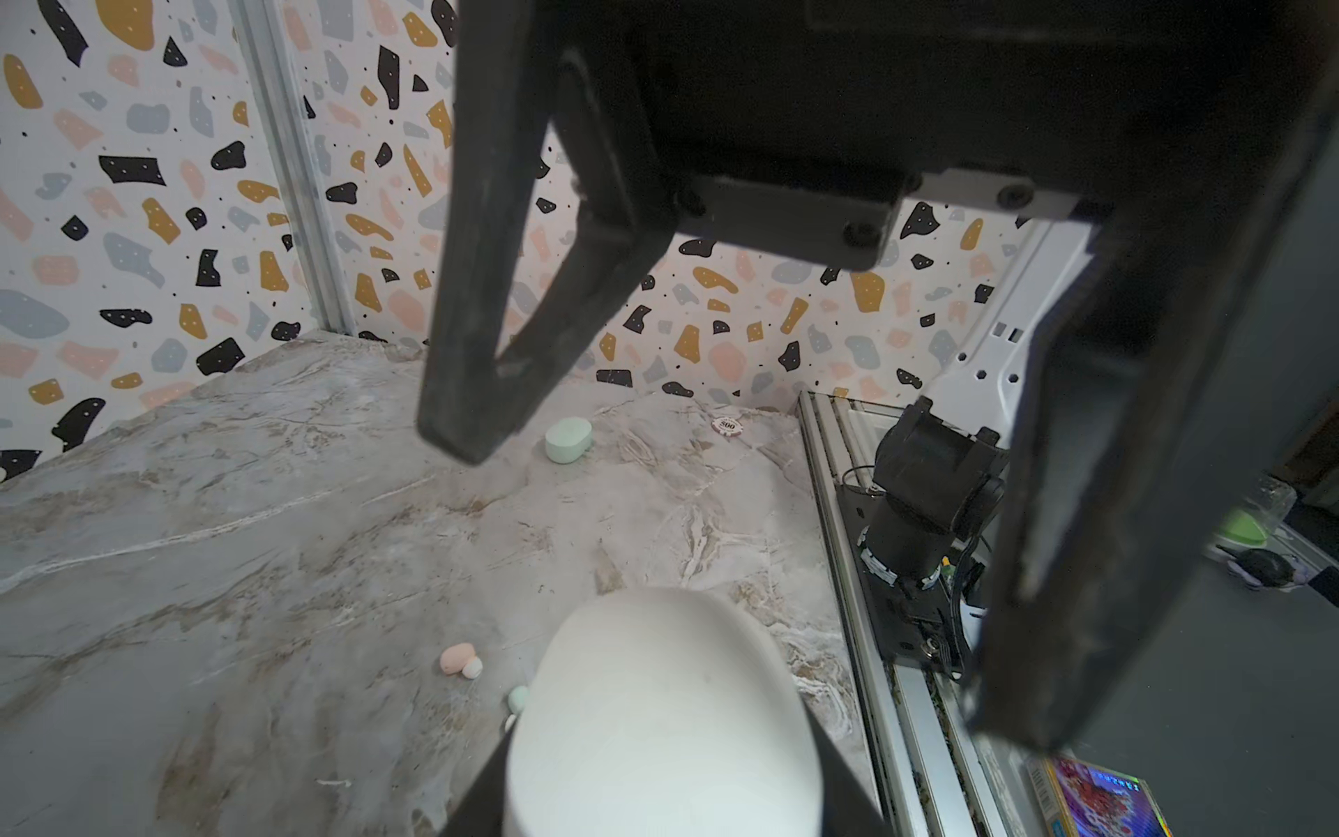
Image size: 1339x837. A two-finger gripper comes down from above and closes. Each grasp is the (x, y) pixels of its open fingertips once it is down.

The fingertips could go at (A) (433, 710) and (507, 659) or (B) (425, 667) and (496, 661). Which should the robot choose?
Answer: B

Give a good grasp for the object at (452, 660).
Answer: [[460, 688], [462, 640]]

